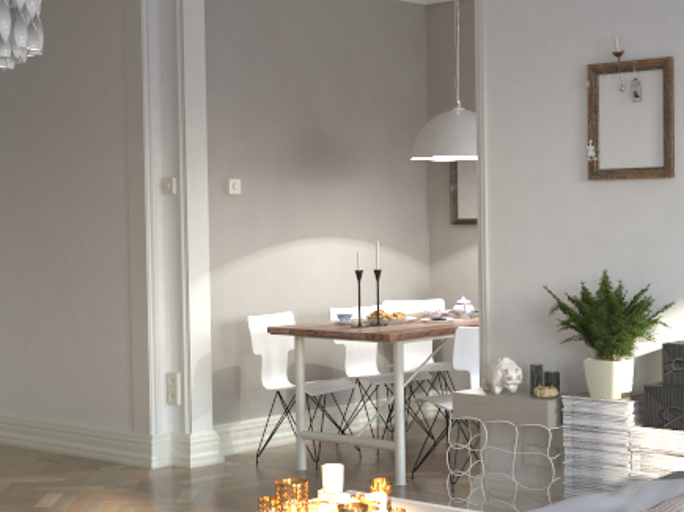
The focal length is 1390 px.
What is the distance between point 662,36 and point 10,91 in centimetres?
431

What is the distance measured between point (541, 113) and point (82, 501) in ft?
9.17

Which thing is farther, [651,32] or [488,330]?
[488,330]

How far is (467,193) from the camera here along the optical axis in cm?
879

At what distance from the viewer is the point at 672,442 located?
5.09 meters

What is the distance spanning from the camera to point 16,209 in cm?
827

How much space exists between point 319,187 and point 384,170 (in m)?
0.58

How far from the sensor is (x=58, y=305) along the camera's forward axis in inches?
315

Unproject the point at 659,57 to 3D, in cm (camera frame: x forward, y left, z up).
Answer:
(537, -124, 78)

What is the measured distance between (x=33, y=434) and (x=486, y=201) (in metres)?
3.46

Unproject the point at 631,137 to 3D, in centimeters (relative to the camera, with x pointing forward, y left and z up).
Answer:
(547, -115, 47)

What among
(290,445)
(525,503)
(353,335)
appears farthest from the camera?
(290,445)

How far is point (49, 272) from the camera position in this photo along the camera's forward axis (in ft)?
26.4

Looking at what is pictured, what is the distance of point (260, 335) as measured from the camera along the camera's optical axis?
24.8 ft

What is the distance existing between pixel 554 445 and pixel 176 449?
2.45 metres

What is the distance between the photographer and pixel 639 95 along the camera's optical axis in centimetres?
544

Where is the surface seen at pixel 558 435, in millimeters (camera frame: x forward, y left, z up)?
(5768, -906, -752)

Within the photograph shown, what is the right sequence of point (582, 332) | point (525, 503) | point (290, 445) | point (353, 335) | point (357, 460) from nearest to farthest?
1. point (582, 332)
2. point (525, 503)
3. point (353, 335)
4. point (357, 460)
5. point (290, 445)

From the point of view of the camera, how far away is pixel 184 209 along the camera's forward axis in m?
7.42

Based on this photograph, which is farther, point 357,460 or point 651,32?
point 357,460

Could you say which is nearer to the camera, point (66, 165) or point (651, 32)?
point (651, 32)

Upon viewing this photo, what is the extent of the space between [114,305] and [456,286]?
232cm

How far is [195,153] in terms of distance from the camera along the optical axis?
7.45m
